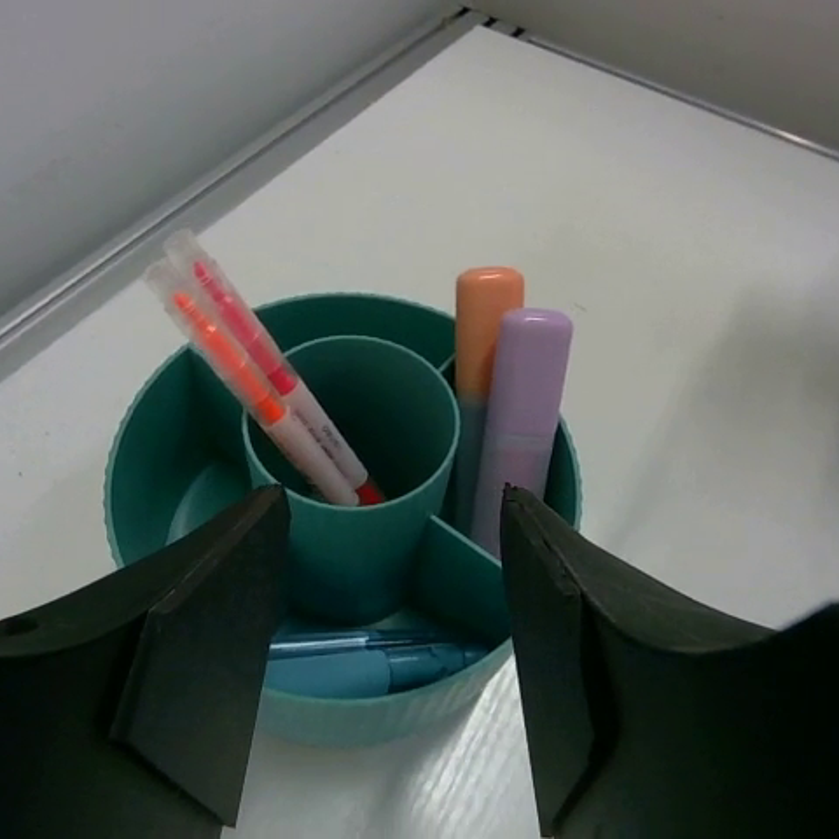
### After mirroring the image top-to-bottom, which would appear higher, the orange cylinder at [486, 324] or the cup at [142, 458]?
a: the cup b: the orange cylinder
a

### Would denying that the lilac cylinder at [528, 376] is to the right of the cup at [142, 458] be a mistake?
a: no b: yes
b

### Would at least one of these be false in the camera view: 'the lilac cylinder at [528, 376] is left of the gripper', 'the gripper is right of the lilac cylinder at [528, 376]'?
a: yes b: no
a

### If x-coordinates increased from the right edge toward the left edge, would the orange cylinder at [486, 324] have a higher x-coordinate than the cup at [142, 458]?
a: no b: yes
a

